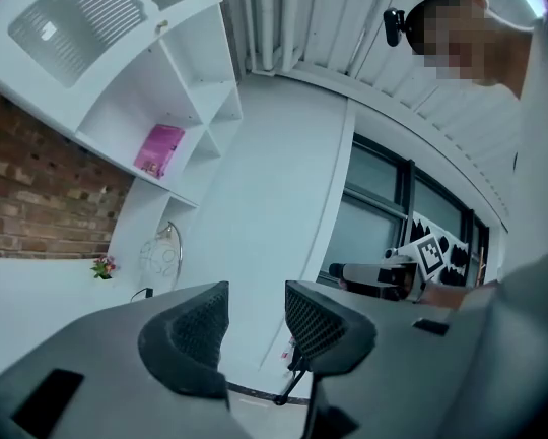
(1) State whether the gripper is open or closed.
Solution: It is open.
(2) How far are the spot at x=161, y=253 and pixel x=304, y=323 from each other? Report lengths in millimetres. Use a full sentence.
Solution: distance from the spot at x=161, y=253 to pixel x=304, y=323 is roughly 464 mm
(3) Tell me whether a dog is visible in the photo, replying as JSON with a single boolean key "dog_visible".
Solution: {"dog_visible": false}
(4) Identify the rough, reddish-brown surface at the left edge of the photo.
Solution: It is a brick wall.
(5) between the spot at x=161, y=253 and pixel x=304, y=323 which is further from camera
Use a full sentence.
Solution: Of the spot at x=161, y=253 and pixel x=304, y=323, the one farther from the camera is the spot at x=161, y=253.
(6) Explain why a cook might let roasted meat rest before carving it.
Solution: Resting lets the juices settle back through the meat, so less runs out when it is cut.
